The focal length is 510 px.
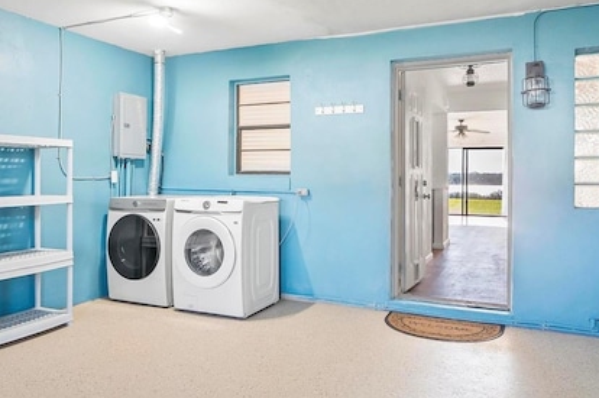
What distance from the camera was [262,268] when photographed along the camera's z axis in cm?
427

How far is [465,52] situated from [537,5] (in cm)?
57

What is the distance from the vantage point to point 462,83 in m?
7.36

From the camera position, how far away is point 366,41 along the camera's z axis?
439cm

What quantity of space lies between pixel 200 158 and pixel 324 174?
1313 mm

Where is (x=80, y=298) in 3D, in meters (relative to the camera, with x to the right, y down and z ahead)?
(-1.94, 0.88, 4.37)

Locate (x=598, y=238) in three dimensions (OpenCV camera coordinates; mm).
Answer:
(2080, 273, 3709)

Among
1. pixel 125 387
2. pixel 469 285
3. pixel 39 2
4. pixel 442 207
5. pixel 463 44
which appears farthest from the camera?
pixel 442 207

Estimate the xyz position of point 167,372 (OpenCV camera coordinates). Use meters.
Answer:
(-0.76, 0.99, 2.86)

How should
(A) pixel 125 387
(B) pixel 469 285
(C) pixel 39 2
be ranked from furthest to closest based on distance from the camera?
1. (B) pixel 469 285
2. (C) pixel 39 2
3. (A) pixel 125 387

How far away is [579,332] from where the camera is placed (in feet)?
12.3

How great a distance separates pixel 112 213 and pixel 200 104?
140 cm

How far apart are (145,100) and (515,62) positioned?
129 inches

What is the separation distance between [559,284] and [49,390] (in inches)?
135

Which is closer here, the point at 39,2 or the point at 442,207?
the point at 39,2

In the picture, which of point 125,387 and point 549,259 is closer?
point 125,387

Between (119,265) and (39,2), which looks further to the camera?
(119,265)

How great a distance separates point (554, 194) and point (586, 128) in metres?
0.51

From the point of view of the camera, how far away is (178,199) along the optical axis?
4242 mm

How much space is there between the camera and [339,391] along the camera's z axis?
268cm

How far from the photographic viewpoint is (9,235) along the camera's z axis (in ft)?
12.2

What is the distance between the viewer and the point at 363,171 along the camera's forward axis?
14.5ft

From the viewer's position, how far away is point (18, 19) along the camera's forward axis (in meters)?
3.69
